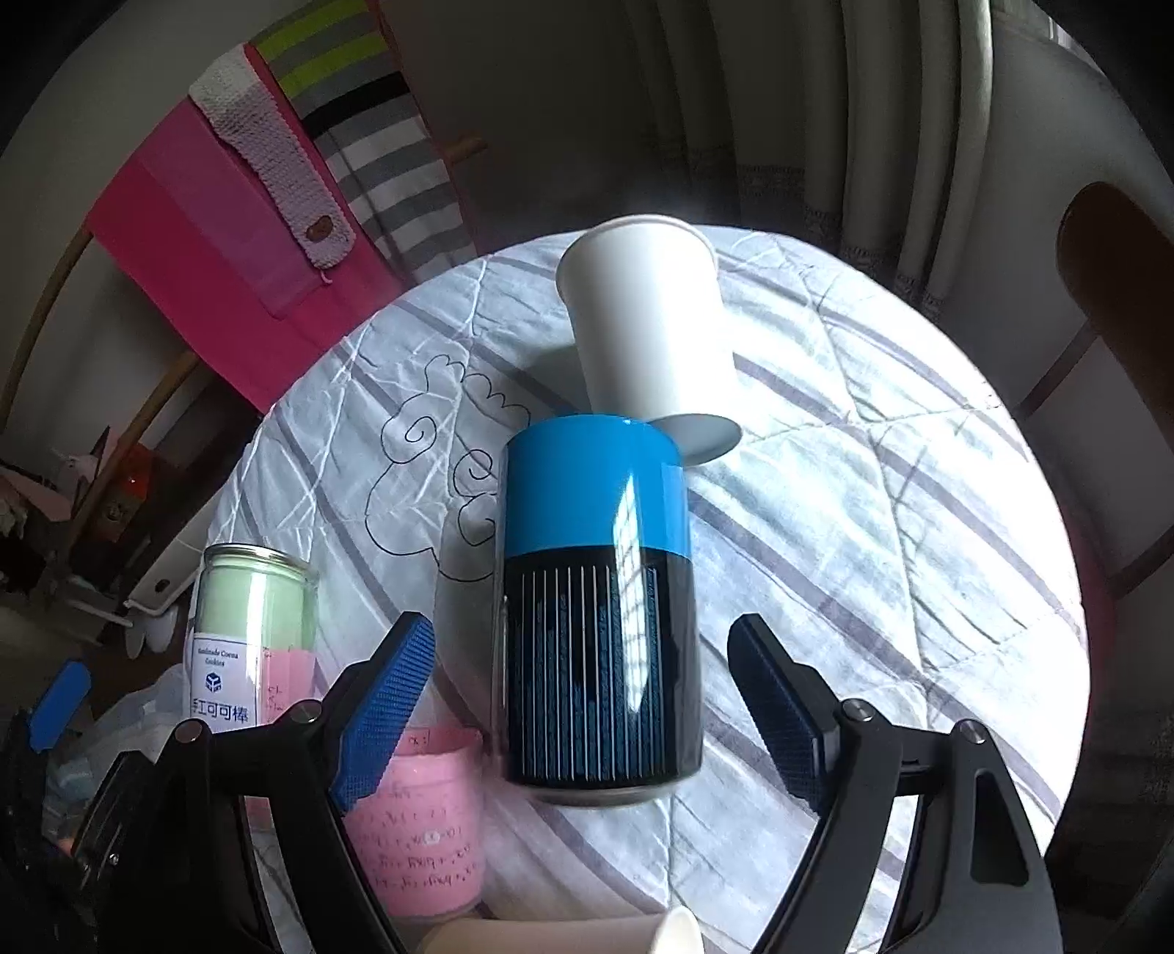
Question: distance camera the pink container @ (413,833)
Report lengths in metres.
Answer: 0.111 metres

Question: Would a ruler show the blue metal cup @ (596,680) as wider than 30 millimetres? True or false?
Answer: True

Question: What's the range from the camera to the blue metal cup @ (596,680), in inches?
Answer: 4.3 inches

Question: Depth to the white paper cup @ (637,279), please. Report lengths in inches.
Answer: 6.2 inches

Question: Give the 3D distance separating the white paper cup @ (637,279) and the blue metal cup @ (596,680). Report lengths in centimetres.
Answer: 13.9 centimetres

